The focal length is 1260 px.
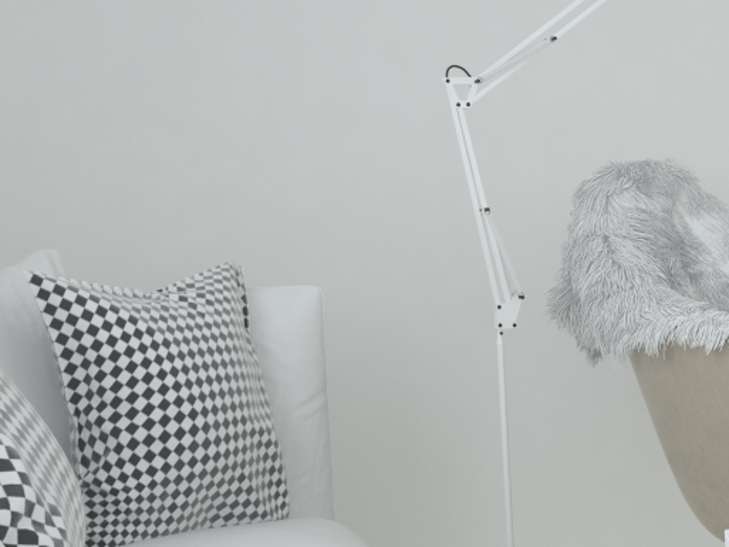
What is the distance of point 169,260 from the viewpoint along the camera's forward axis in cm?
275

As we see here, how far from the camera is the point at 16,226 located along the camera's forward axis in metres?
2.67

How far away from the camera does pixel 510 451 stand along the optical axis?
2.96m

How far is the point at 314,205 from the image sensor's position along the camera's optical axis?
9.26 feet

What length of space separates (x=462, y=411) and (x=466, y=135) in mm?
1045

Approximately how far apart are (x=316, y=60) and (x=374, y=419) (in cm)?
82

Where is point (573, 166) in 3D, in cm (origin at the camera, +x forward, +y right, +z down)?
(297, 50, -25)

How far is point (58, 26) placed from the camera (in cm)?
267

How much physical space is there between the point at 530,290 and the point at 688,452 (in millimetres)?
907

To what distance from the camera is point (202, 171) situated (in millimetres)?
2757

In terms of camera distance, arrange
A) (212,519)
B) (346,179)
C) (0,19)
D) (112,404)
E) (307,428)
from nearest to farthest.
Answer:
1. (112,404)
2. (212,519)
3. (307,428)
4. (0,19)
5. (346,179)

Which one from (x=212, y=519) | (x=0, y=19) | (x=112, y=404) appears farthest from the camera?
(x=0, y=19)

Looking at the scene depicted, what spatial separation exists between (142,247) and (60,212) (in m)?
0.19

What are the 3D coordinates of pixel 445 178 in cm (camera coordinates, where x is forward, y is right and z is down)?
(290, 19, -22)

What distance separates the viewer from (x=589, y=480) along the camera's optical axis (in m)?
3.01

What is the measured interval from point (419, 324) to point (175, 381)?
3.87 feet

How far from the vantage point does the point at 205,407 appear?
181cm

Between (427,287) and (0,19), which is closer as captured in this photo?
(0,19)

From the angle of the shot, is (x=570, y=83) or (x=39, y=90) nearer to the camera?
(x=39, y=90)

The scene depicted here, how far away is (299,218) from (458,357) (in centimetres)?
49

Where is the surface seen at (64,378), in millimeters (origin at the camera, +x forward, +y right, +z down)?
(1744, -409, 142)

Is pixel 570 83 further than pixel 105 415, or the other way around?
pixel 570 83

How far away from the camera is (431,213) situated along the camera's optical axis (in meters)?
2.89
